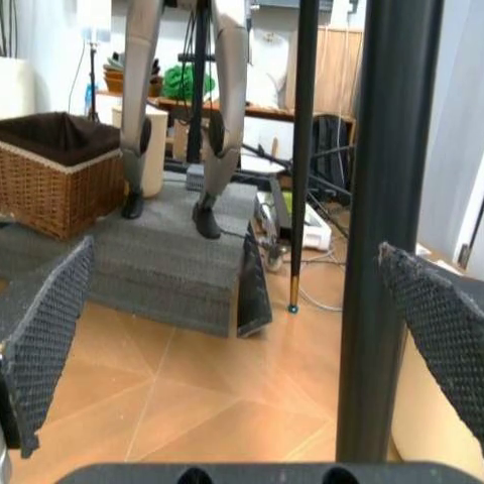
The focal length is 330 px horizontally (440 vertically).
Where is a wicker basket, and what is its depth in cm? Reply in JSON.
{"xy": [56, 182], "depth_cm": 95.1}
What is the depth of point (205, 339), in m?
0.87
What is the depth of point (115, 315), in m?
0.92
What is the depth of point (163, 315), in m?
0.91
